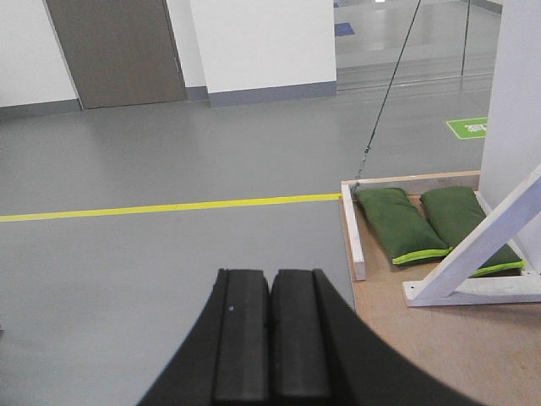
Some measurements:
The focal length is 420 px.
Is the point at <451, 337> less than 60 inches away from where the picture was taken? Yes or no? Yes.
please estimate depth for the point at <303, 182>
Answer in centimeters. Roughly 203.7 centimeters from the viewpoint.
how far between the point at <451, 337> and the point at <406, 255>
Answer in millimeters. Just about 302 millimeters.
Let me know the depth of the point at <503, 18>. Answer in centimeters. The point at <503, 18> sits about 124.1 centimeters away.
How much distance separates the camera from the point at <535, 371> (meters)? Depth: 1.021 meters.
